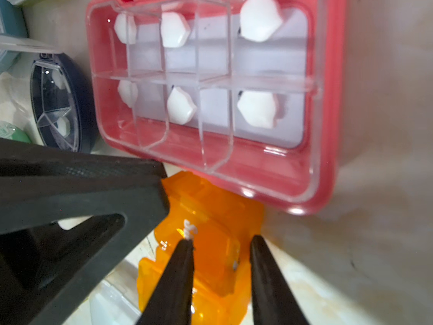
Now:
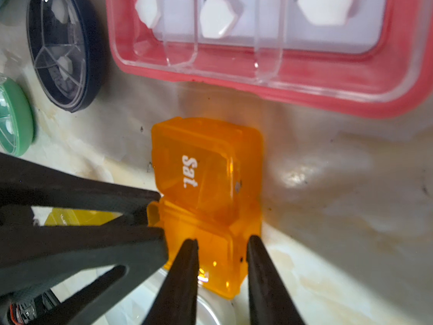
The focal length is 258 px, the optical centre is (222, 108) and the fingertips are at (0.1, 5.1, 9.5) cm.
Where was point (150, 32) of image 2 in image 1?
[130, 110]
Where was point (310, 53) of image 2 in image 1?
[254, 143]
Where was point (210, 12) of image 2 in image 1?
[174, 103]
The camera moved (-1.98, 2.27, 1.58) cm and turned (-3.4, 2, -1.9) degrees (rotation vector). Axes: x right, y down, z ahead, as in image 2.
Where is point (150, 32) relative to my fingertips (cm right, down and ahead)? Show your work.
In image 1: (130, 110)
Lens distortion: small, but non-square pixels can throw off triangulation
Estimated depth: about 11.8 cm
Right of the camera: about -3.3 cm
Down from the camera: about -3.3 cm
From the fingertips = (right, down, depth) - fingertips = (-3.3, -3.3, 11.8) - (0.1, 5.1, 9.5) = (-3.4, -8.4, 2.3) cm
Would closing now pinch that exact spot? no
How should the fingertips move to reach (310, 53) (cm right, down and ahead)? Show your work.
In image 1: (254, 143)
Lens distortion: small, but non-square pixels can throw off triangulation
Estimated depth: about 8.0 cm
Right of the camera = (x - centre x) * depth / focal length = (310 - 222) * 8.0 / 258 = 2.7 cm
Down from the camera = (y - centre y) * depth / focal length = (53 - 108) * 8.0 / 258 = -1.7 cm
From the fingertips = (right, down, depth) - fingertips = (2.7, -1.7, 8.0) - (0.1, 5.1, 9.5) = (2.6, -6.8, -1.5) cm
Would closing now pinch that exact spot? no
